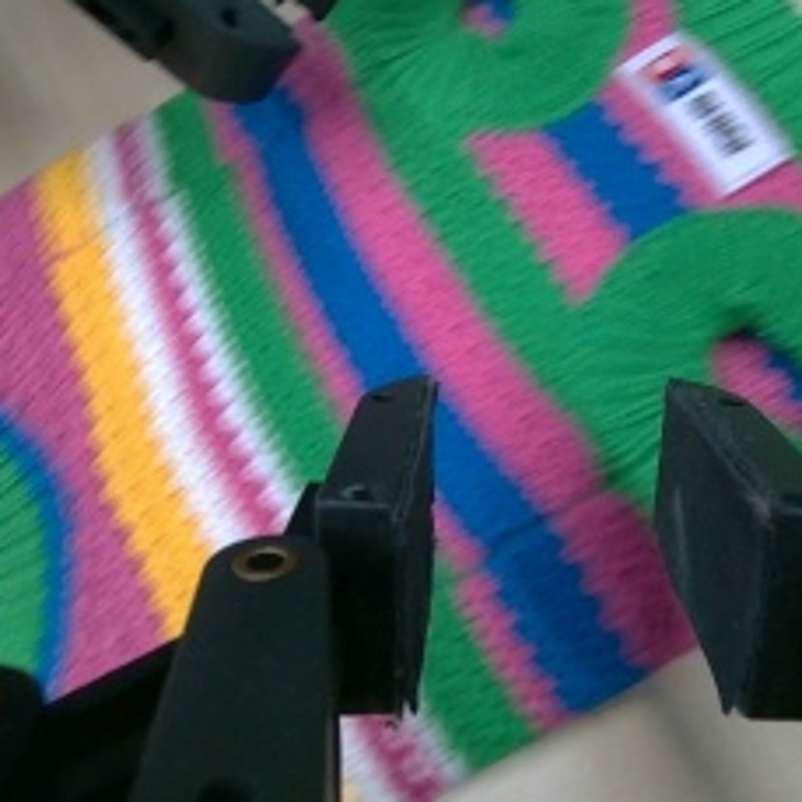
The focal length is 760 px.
Input: the label broader than 3 cm
Output: No.
Input: Now find how far the knit at (54, 415) is from the label at (705, 110).
Output: Approx. 15.1 cm.
